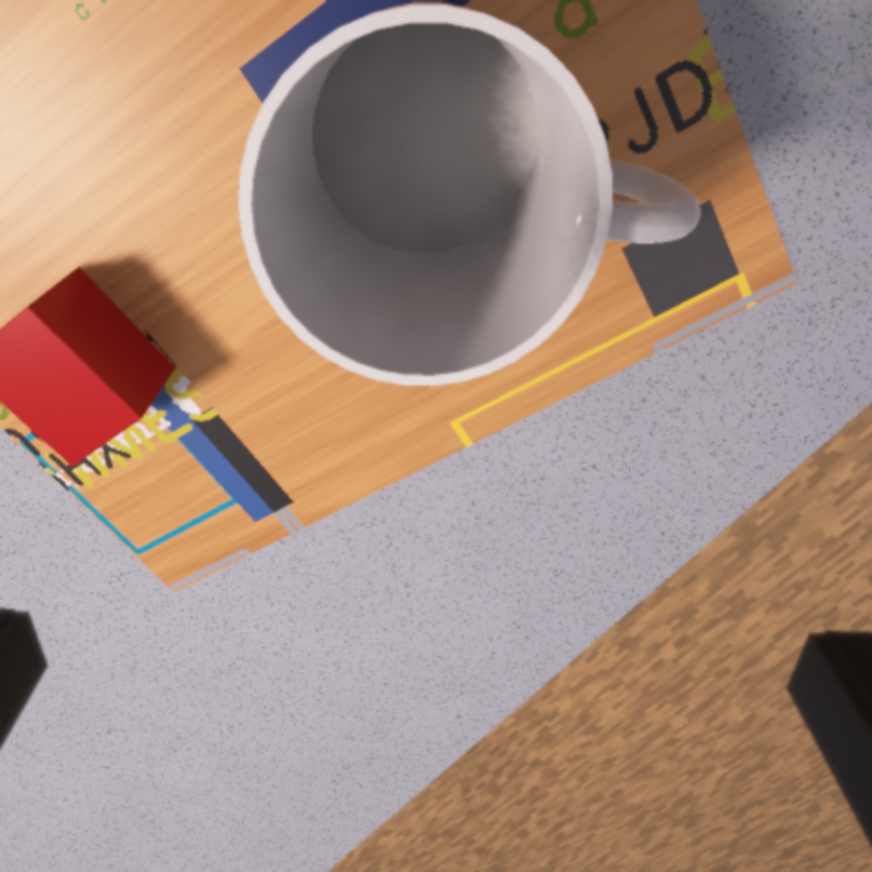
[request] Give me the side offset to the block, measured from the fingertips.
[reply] 131 millimeters to the left, more or less.
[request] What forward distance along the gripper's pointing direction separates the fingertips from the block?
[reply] About 178 millimeters.
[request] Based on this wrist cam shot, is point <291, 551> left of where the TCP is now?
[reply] yes
